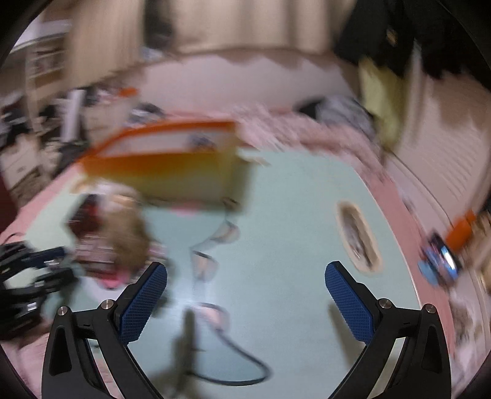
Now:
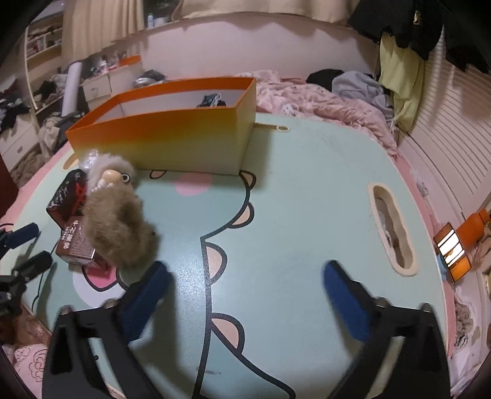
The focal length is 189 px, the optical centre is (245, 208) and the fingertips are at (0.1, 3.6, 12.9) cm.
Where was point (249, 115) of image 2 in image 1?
[232, 153]
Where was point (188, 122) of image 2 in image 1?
[182, 161]
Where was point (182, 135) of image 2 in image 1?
[176, 171]
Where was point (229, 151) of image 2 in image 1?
[215, 183]
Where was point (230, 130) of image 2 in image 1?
[214, 167]
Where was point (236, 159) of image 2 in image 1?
[220, 189]
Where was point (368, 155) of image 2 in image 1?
[340, 178]
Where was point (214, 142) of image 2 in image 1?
[202, 176]
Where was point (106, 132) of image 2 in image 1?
[112, 165]
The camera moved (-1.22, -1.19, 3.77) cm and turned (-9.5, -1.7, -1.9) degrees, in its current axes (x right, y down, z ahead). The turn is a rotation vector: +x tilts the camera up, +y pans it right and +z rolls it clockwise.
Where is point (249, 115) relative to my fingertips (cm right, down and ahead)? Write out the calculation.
In image 1: (232, 153)
Lens distortion: too large to triangulate
Depth ~ 19.0 cm
Right of the camera ~ 0.4 cm
Down from the camera ~ -10.2 cm
Offset = (right, down, depth) - fingertips = (0.4, -10.2, 19.0) - (0.1, 3.6, 12.9) = (0.3, -13.8, 6.1) cm
If I closed now, would that point be between the fingertips? no
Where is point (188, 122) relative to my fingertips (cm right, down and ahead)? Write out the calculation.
In image 1: (182, 161)
Lens distortion: too large to triangulate
Depth ~ 13.5 cm
Right of the camera ~ -4.5 cm
Down from the camera ~ -6.9 cm
Offset = (right, down, depth) - fingertips = (-4.5, -6.9, 13.5) - (0.1, 3.6, 12.9) = (-4.6, -10.5, 0.6) cm
If I closed now, would that point be between the fingertips? no
